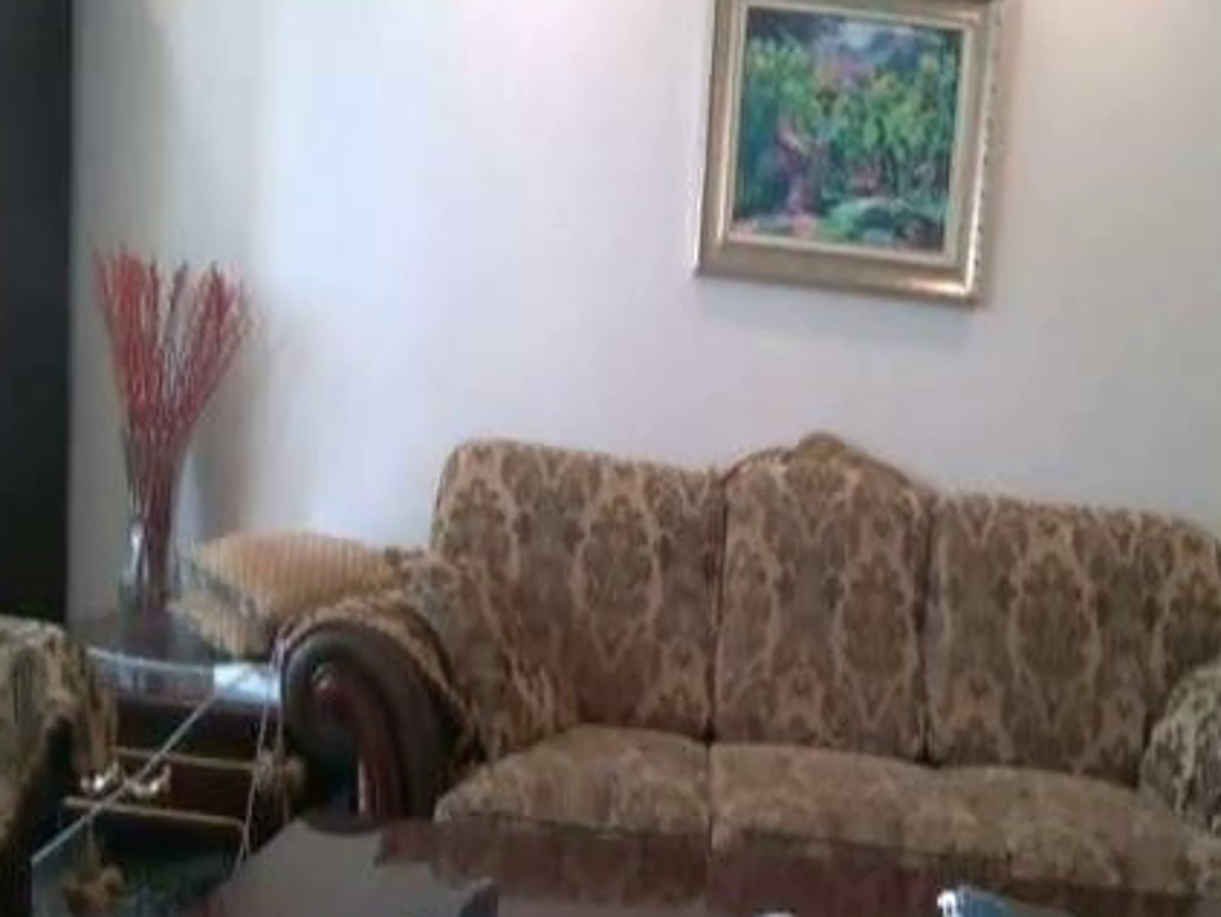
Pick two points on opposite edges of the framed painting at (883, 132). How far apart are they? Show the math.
Actual size: about 78.8 cm
Opposite edges: (710, 119), (989, 140)
Size in the image = sqrt((989 - 710)^2 + (140 - 119)^2) = 280 px
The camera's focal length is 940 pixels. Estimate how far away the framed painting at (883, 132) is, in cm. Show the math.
Depth = focal length * actual size / size in the image = 940 * 78.8 / 280 = 264.5 cm
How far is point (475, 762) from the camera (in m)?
1.926
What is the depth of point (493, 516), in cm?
242.1
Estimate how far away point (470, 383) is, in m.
2.726
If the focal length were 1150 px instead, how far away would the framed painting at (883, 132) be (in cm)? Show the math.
Depth = focal length * actual size / size in the image = 1150 * 78.8 / 280 = 323.6 cm
